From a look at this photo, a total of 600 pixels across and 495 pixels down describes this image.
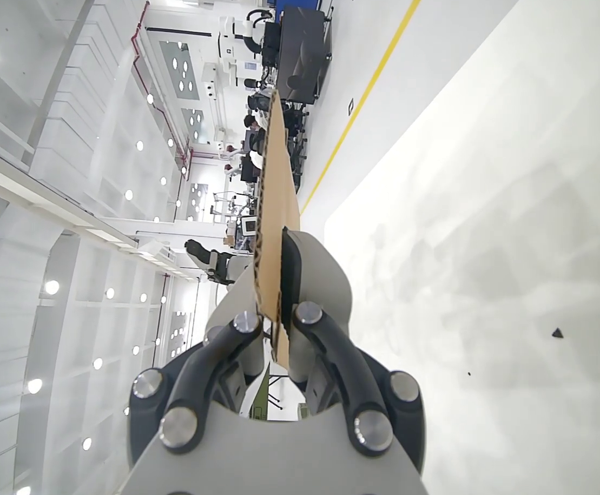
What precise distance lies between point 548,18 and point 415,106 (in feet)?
4.329

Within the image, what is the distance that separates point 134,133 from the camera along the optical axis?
5.258 meters

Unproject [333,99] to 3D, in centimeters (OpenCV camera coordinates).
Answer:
(33.0, -145.1, 250.7)

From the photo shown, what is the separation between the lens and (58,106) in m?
3.494

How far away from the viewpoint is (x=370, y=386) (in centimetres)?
6.6

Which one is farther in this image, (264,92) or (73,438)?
(73,438)

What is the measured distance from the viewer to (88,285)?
4197 mm

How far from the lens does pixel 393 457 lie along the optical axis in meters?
0.053

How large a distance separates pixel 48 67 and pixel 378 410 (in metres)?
5.792

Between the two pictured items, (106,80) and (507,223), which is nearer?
(507,223)

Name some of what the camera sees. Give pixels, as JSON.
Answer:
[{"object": "carton", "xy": [276, 180]}]

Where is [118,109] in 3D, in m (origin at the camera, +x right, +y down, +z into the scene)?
(-3.343, -2.567, 4.520)

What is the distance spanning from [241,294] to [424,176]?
1.083 feet

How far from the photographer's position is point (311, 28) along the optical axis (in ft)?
8.194

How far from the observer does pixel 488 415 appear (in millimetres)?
225

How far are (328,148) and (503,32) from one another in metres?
2.389

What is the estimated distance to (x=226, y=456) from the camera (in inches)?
2.05

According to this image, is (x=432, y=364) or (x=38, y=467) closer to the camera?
(x=432, y=364)
